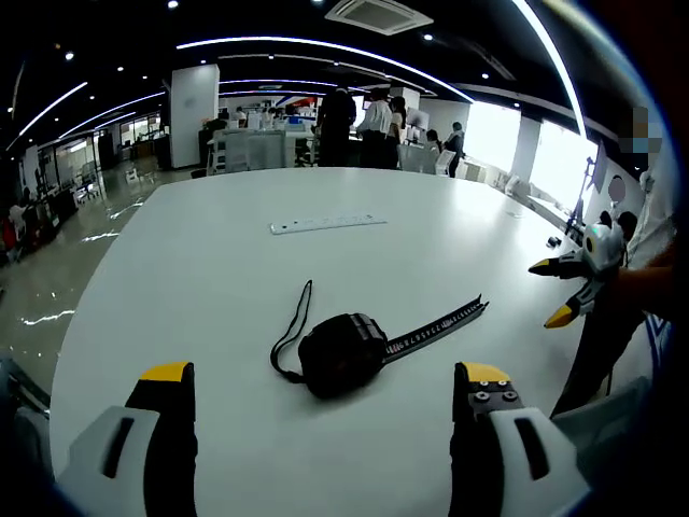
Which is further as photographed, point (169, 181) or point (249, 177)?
point (169, 181)

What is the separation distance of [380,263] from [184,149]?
5.213 meters

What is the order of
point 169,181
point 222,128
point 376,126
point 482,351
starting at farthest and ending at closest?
point 169,181 > point 222,128 > point 376,126 > point 482,351

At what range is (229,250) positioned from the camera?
40.8 cm

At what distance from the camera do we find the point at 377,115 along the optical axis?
7.648 ft

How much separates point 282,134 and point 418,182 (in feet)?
3.298

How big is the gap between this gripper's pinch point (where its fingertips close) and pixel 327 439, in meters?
0.127

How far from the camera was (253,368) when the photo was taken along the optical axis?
0.226m

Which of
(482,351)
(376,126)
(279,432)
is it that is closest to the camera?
(279,432)

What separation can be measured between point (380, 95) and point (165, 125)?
185.43 inches

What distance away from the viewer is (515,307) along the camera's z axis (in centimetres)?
34.2

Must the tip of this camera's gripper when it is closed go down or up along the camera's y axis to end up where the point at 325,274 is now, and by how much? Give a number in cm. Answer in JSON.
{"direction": "up", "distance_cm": 3.6}

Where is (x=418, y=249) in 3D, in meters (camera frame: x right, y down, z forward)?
(0.190, -0.024, 0.479)

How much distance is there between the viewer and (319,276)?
1.221ft

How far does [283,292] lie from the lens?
0.333 metres

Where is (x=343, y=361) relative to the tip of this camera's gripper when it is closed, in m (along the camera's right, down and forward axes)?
(0.006, 0.027, 0.065)

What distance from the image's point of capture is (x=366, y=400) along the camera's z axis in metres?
0.209

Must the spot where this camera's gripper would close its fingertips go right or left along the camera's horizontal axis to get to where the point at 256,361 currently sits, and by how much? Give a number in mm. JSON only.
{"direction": "left", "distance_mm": 91}

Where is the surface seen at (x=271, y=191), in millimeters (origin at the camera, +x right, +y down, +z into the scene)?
(-198, -225, 699)

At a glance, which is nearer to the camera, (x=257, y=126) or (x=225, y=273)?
(x=225, y=273)

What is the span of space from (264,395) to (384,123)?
292.0 centimetres

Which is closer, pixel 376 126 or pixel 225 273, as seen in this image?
pixel 225 273

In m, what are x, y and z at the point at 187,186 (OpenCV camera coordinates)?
(-0.570, -0.290, 0.731)

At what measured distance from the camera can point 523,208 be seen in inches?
47.13

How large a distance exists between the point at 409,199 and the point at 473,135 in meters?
5.945

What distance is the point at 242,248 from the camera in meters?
0.417

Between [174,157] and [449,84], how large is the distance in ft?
21.888
